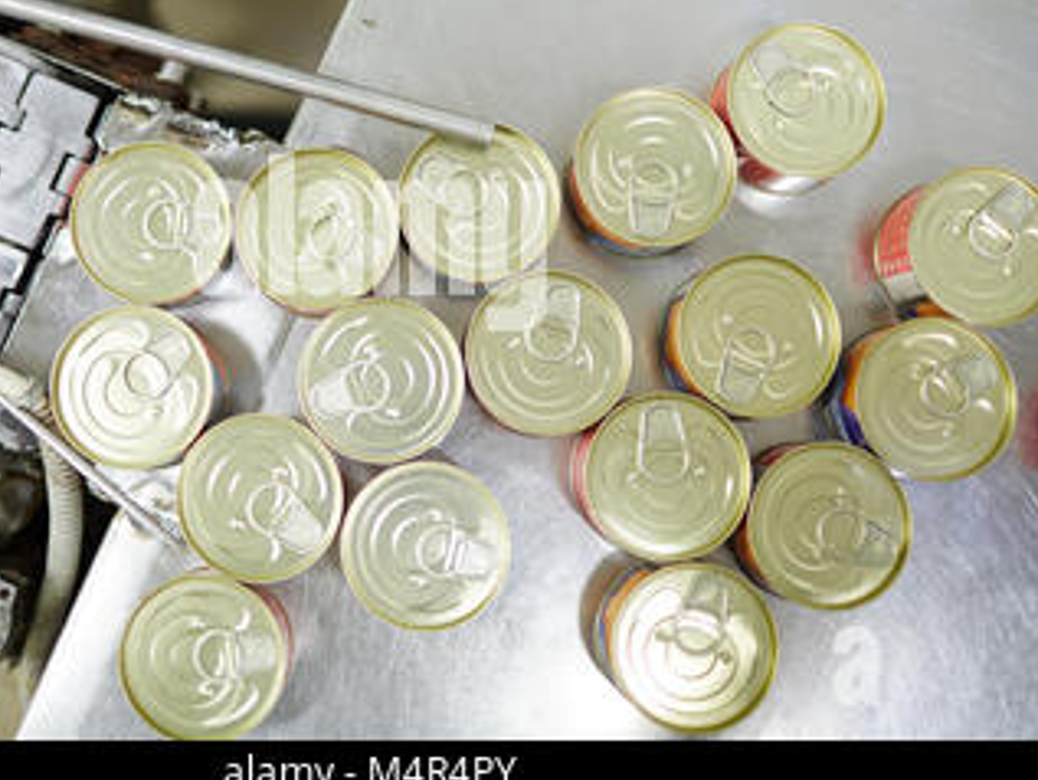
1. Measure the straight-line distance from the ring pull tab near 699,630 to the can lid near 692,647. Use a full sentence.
As the crow flies, the ring pull tab near 699,630 to the can lid near 692,647 is 0.3 inches.
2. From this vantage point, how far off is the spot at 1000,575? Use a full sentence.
From where the picture was taken, the spot at 1000,575 is about 21.9 inches away.
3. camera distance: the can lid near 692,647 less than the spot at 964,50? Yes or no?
yes
